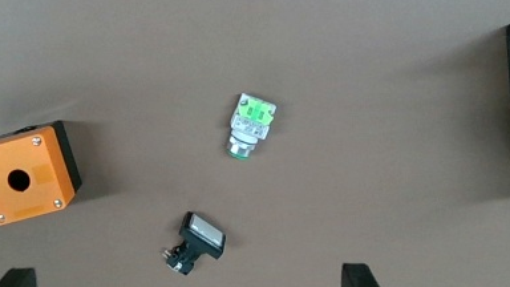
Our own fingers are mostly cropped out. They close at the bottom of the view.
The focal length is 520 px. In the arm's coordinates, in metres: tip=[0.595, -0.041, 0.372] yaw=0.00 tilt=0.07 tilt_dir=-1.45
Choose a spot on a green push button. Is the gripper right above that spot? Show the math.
Green push button: at (251, 124)
Spot straight below the gripper: (211, 84)
Error right in the picture: about 0.039 m
Error up in the picture: about -0.037 m
Picture right, in the arm's axes = (cos(yaw), sin(yaw)) = (cos(0.00), sin(0.00)) = (1.000, 0.000)
Picture up, in the arm's axes = (-sin(yaw), cos(yaw)) = (0.000, 1.000)
Move = error right * picture right + error up * picture up = 0.039 * (1.000, 0.000) + (-0.037) * (0.000, 1.000) = (0.039, -0.037) m
New position = tip + move = (0.595, -0.041) + (0.039, -0.037) = (0.634, -0.078) m
Length of the move = sqrt(0.039^2 + (-0.037)^2) = 0.054 m
Lined up (within 0.02 m)? 0.054 >= 0.02, so no
